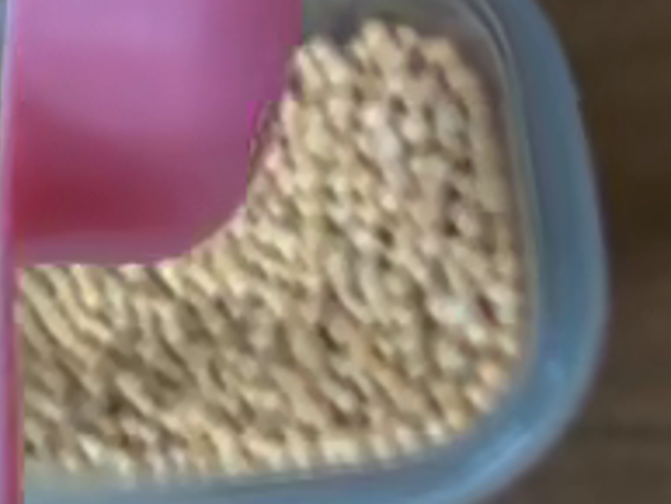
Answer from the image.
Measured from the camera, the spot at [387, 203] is two hundred fifty-two millimetres away.
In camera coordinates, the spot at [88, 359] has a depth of two hundred sixty-three millimetres.
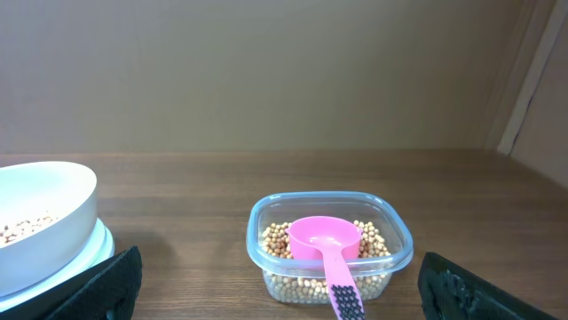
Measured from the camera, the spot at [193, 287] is three hundred eight millimetres away.
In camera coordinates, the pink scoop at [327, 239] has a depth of three hundred nineteen millimetres.
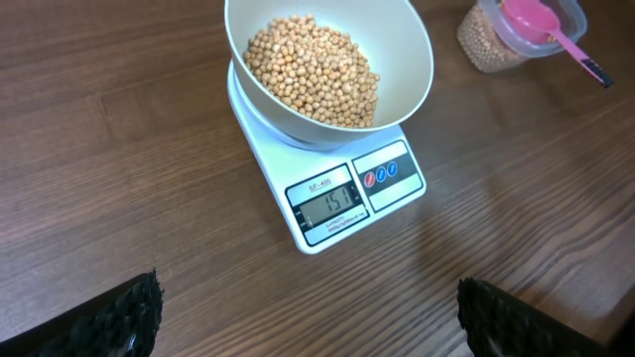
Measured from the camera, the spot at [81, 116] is two hundred sixty-four millimetres away.
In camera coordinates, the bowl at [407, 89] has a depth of two hundred seventy-six millimetres.
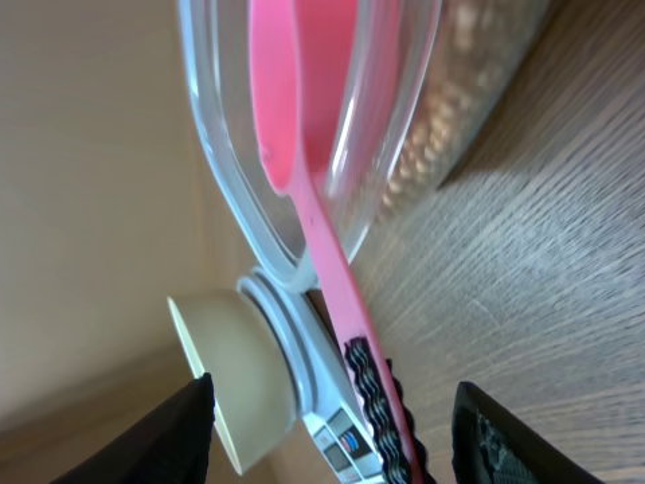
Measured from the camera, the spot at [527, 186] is one hundred forty-five millimetres away.
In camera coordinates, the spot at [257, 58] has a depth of one hundred sixty-three millimetres.
